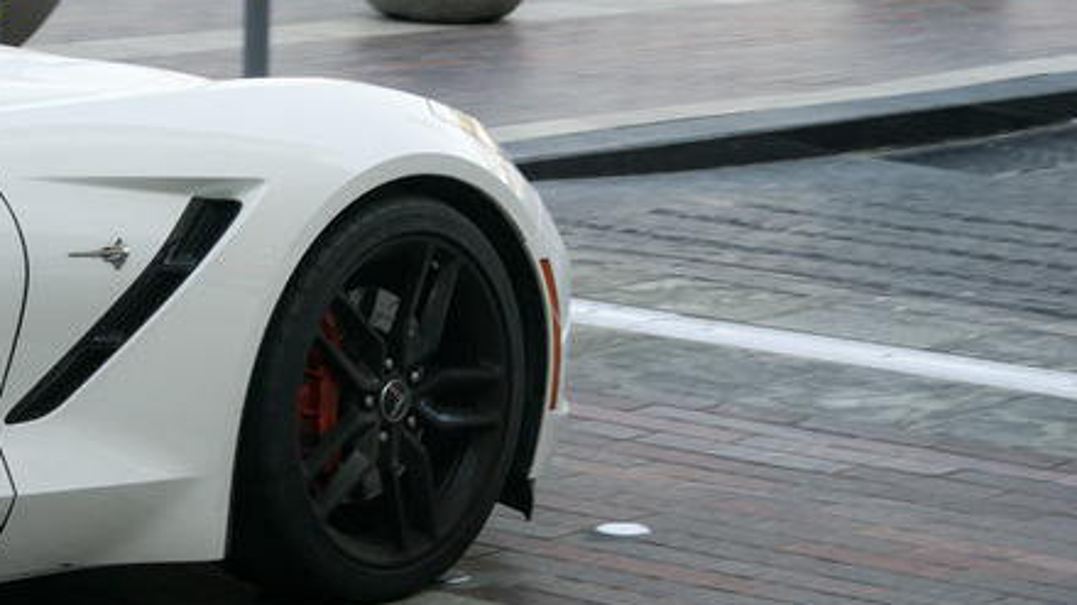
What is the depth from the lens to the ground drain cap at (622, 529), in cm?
562.1
